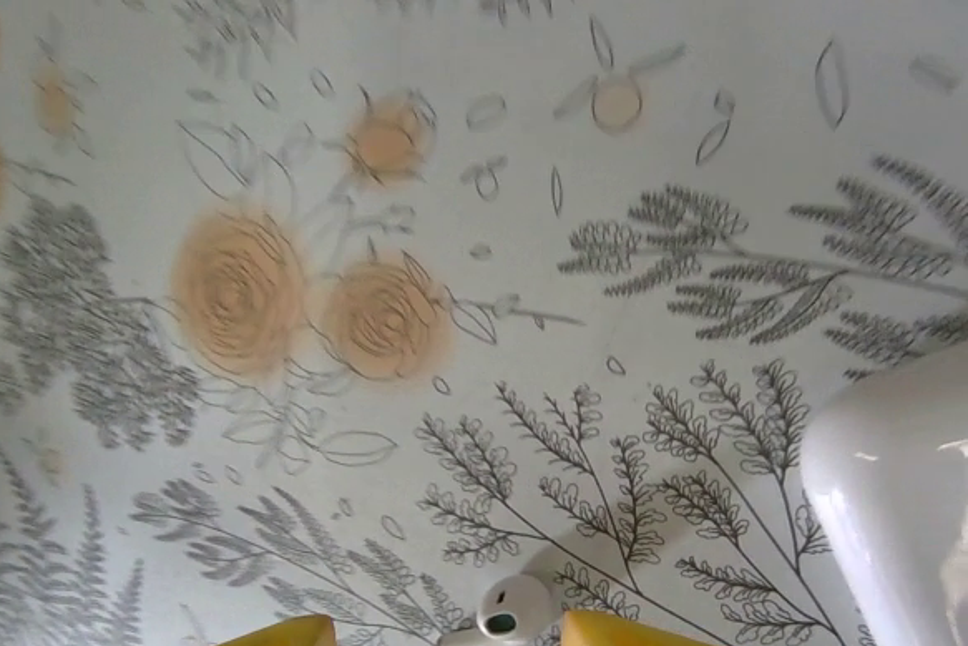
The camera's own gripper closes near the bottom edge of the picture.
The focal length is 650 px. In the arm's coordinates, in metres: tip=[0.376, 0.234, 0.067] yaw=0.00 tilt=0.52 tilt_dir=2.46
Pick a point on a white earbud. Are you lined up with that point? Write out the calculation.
White earbud: at (515, 610)
Going straight down, the gripper lands at: (542, 537)
Error right in the picture ~ -0.002 m
Error up in the picture ~ -0.011 m
Picture right, in the arm's axes = (cos(yaw), sin(yaw)) = (cos(0.00), sin(0.00)) = (1.000, 0.000)
Picture up, in the arm's axes = (-sin(yaw), cos(yaw)) = (0.000, 1.000)
Move = error right * picture right + error up * picture up = -0.002 * (1.000, 0.000) + (-0.011) * (0.000, 1.000) = (-0.002, -0.011) m
New position = tip + move = (0.376, 0.234) + (-0.002, -0.011) = (0.374, 0.223) m
Distance to move = sqrt((-0.002)**2 + (-0.011)**2) = 0.011 m
Lined up (within 0.02 m)? 0.011 < 0.02, so yes
